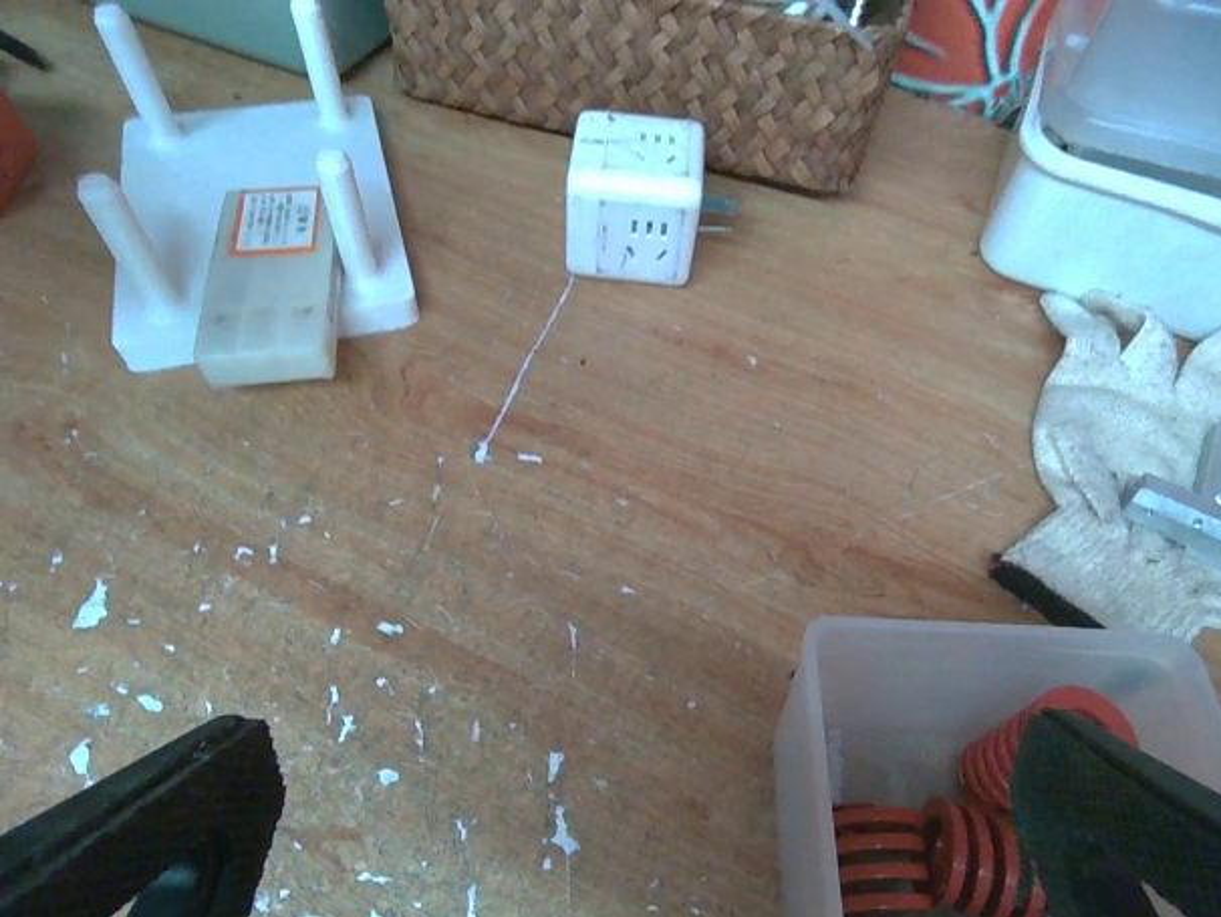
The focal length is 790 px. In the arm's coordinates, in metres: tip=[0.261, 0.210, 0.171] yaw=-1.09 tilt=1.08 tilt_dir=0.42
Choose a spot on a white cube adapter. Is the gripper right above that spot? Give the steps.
White cube adapter: at (635, 192)
Spot straight below the gripper: (596, 907)
Gap right in the picture ≈ 0.006 m
Gap up in the picture ≈ 0.258 m
Picture right, in the arm's axes = (cos(yaw), sin(yaw)) = (cos(-1.09), sin(-1.09)) = (0.462, -0.887)
Picture up, in the arm's axes = (-sin(yaw), cos(yaw)) = (0.887, 0.462)
Move = gap right * picture right + gap up * picture up = 0.006 * (0.462, -0.887) + 0.258 * (0.887, 0.462) = (0.232, 0.114) m
Target = tip + move = (0.261, 0.210) + (0.232, 0.114) = (0.493, 0.324) m
Distance to move = sqrt(0.232^2 + 0.114^2) = 0.258 m
Lined up (within 0.02 m)? 0.258 >= 0.02, so no
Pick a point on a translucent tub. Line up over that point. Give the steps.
Translucent tub: at (988, 696)
Spot straight below the gripper: (596, 907)
Gap right in the picture ≈ 0.115 m
Gap up in the picture ≈ 0.053 m
Picture right, in the arm's axes = (cos(yaw), sin(yaw)) = (cos(-1.09), sin(-1.09)) = (0.462, -0.887)
Picture up, in the arm's axes = (-sin(yaw), cos(yaw)) = (0.887, 0.462)
Move = gap right * picture right + gap up * picture up = 0.115 * (0.462, -0.887) + 0.053 * (0.887, 0.462) = (0.100, -0.078) m
Target = tip + move = (0.261, 0.210) + (0.100, -0.078) = (0.361, 0.132) m
Distance to move = sqrt(0.100^2 + (-0.078)^2) = 0.127 m
Lined up before moving (within 0.02 m)? 0.127 >= 0.02, so no
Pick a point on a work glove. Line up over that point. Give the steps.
Work glove: at (1149, 444)
Spot straight below the gripper: (596, 907)
Gap right in the picture ≈ 0.233 m
Gap up in the picture ≈ 0.178 m
Picture right, in the arm's axes = (cos(yaw), sin(yaw)) = (cos(-1.09), sin(-1.09)) = (0.462, -0.887)
Picture up, in the arm's axes = (-sin(yaw), cos(yaw)) = (0.887, 0.462)
Move = gap right * picture right + gap up * picture up = 0.233 * (0.462, -0.887) + 0.178 * (0.887, 0.462) = (0.266, -0.124) m
Target = tip + move = (0.261, 0.210) + (0.266, -0.124) = (0.527, 0.086) m
Distance to move = sqrt(0.266^2 + (-0.124)^2) = 0.293 m
Lined up before moving (within 0.02 m)? 0.293 >= 0.02, so no
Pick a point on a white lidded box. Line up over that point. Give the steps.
White lidded box: at (1169, 142)
Spot straight below the gripper: (596, 907)
Gap right in the picture ≈ 0.222 m
Gap up in the picture ≈ 0.267 m
Picture right, in the arm's axes = (cos(yaw), sin(yaw)) = (cos(-1.09), sin(-1.09)) = (0.462, -0.887)
Picture up, in the arm's axes = (-sin(yaw), cos(yaw)) = (0.887, 0.462)
Move = gap right * picture right + gap up * picture up = 0.222 * (0.462, -0.887) + 0.267 * (0.887, 0.462) = (0.339, -0.074) m
Target = tip + move = (0.261, 0.210) + (0.339, -0.074) = (0.600, 0.136) m
Distance to move = sqrt(0.339^2 + (-0.074)^2) = 0.347 m
Lined up before moving (within 0.02 m)? 0.347 >= 0.02, so no
